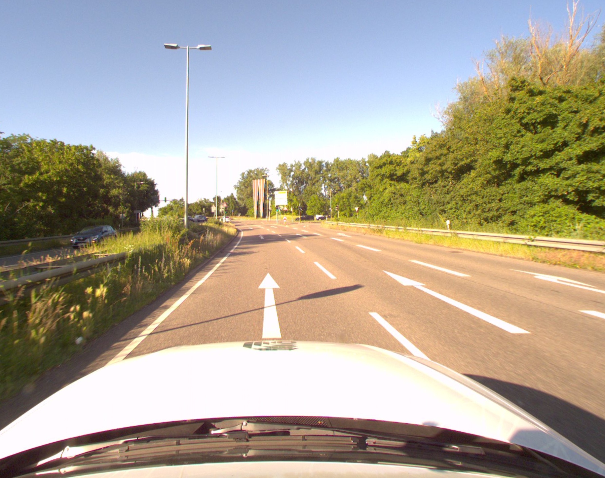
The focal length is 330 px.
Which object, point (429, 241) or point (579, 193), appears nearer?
point (579, 193)

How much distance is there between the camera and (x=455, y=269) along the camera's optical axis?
941 cm

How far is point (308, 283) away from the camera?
753 centimetres

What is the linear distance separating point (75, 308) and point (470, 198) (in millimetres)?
22423

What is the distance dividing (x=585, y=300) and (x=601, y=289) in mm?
1351

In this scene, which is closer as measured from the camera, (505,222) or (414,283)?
(414,283)

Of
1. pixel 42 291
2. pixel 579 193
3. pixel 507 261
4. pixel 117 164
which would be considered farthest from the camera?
pixel 117 164

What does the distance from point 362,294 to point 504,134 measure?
14735 mm

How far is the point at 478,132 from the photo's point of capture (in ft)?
74.9

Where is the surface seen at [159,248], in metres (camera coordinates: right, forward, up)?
(-4.37, 9.47, -0.29)

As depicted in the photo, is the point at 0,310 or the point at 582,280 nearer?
the point at 0,310

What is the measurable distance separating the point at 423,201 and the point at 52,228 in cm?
3059

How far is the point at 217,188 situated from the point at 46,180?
2202 centimetres

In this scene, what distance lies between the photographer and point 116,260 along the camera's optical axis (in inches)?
276

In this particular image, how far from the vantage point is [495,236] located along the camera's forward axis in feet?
44.8

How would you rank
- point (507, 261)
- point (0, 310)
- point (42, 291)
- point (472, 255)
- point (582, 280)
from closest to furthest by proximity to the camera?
point (0, 310)
point (42, 291)
point (582, 280)
point (507, 261)
point (472, 255)

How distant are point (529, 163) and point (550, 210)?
2.58 metres

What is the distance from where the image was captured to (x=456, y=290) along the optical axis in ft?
22.7

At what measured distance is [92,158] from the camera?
27.6 meters

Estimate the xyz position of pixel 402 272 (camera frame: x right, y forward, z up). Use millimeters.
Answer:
(2537, 8947, -832)

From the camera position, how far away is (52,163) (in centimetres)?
2581

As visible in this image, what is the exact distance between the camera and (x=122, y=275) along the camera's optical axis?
662 centimetres

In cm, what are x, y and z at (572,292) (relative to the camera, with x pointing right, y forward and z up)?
(508, 696, -97)
